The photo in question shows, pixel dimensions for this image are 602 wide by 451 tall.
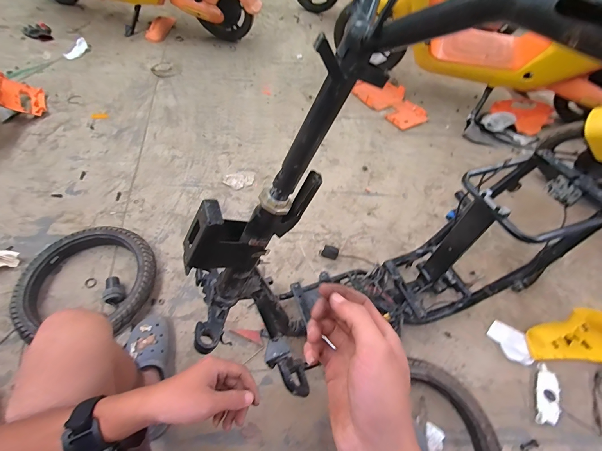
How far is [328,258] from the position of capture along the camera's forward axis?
100.8 centimetres

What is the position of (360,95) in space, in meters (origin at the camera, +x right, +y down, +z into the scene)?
(0.303, -0.674, 1.559)

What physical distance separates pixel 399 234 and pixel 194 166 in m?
0.81

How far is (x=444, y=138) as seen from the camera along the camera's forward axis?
140.8 cm

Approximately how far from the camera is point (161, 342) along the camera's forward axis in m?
0.77

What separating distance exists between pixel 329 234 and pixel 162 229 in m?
0.57

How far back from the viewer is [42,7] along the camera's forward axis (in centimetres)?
154.7

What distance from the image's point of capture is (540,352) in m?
0.86

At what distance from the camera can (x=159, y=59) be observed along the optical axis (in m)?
1.57

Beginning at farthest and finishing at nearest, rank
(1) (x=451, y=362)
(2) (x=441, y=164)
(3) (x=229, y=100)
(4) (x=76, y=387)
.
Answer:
(3) (x=229, y=100) > (2) (x=441, y=164) > (1) (x=451, y=362) > (4) (x=76, y=387)

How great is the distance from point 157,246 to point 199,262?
24.94 inches

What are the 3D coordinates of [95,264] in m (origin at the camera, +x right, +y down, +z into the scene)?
(-0.624, 0.118, 0.901)

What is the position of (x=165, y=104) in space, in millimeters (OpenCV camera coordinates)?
(-622, -553, 1350)

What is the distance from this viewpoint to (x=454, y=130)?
144.1 cm

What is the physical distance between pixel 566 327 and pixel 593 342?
169 millimetres

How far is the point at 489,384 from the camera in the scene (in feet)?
2.79

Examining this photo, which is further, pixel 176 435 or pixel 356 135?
pixel 356 135

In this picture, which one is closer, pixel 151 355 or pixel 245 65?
pixel 151 355

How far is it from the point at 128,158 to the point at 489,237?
1.38 m

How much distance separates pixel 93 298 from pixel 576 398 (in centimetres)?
135.2

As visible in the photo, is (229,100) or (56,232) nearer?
(56,232)

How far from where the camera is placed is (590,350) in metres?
0.92

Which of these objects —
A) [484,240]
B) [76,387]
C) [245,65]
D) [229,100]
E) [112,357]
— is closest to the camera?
[76,387]
